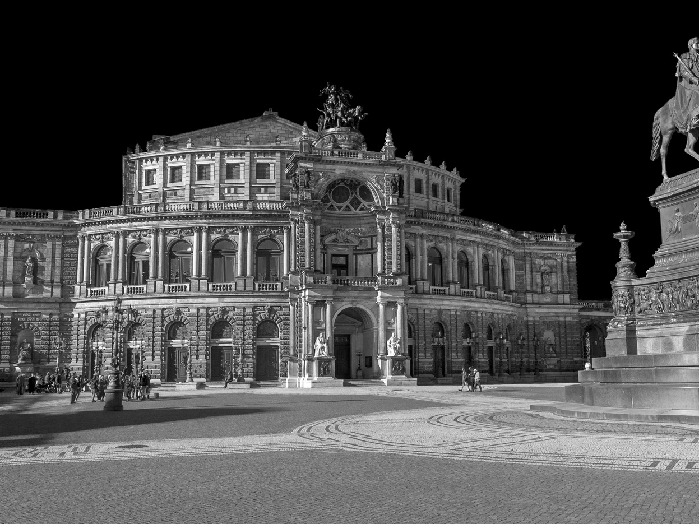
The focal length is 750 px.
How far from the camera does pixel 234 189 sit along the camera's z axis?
227ft

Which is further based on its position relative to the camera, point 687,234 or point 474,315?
point 474,315

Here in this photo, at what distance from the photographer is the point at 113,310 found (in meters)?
63.4

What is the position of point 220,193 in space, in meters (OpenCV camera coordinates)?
(-11.79, -6.33, 69.13)

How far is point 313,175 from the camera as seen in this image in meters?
61.4

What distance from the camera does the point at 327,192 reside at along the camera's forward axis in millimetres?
63012

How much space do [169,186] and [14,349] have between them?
63.4 feet

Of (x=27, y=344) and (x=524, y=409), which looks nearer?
(x=524, y=409)

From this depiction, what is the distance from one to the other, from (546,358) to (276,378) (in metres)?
29.1

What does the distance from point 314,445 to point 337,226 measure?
1880 inches

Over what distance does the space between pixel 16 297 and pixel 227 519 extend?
62974 millimetres

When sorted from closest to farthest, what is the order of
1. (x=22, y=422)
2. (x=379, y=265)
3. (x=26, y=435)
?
(x=26, y=435) < (x=22, y=422) < (x=379, y=265)

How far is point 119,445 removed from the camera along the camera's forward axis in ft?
53.5

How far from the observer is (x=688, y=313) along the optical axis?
19.2m

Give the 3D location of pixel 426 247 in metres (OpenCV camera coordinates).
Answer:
(6.87, -1.29, 65.80)

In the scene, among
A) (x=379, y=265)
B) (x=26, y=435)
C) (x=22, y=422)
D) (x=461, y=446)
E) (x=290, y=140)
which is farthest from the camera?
(x=290, y=140)

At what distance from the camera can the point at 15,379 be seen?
6333 cm

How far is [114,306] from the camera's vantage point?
61655mm

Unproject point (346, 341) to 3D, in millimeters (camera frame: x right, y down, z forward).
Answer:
(-210, 6722, 63621)

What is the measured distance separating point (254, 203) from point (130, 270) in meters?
12.1

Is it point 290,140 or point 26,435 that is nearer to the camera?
point 26,435

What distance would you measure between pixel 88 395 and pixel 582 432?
38791mm

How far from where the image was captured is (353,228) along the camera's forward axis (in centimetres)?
6332
